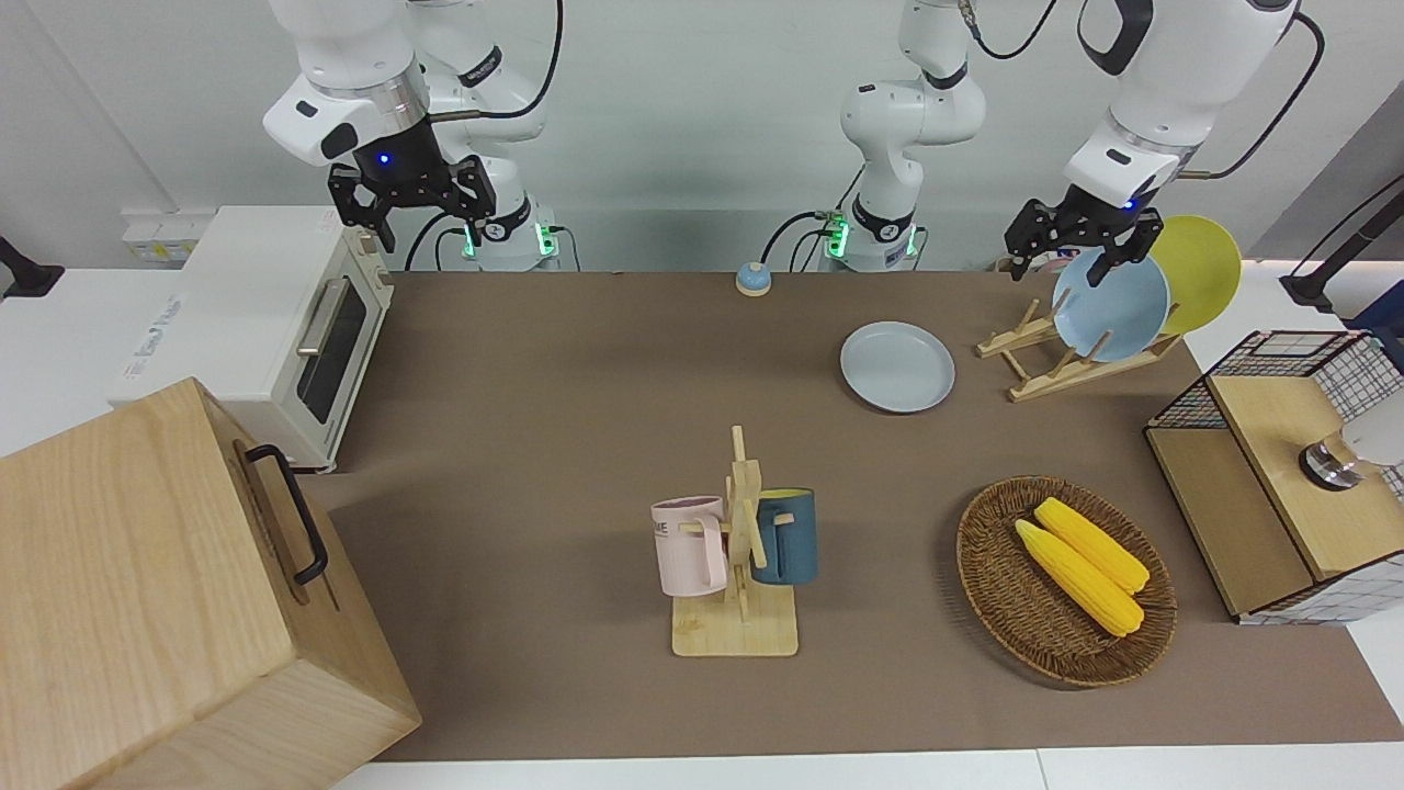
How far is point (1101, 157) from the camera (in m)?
0.62
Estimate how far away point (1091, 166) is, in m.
0.62
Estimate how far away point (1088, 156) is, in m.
0.63
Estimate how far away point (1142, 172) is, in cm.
61.2
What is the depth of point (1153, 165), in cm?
61.4
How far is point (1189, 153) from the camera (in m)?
0.62
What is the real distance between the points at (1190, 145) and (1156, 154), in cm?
2.8
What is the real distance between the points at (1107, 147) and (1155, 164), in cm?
4.3
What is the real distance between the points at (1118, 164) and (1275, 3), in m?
0.15
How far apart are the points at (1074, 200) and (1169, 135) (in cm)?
11.0
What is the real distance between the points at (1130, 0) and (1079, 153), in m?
0.13
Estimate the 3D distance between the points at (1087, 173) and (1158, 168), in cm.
6.0
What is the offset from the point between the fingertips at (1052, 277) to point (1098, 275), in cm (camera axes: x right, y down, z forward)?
4.4, 0.2, -1.9
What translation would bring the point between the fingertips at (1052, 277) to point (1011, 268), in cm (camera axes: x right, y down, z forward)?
-5.6, -0.8, -1.6
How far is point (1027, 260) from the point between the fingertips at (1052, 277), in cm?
6.0
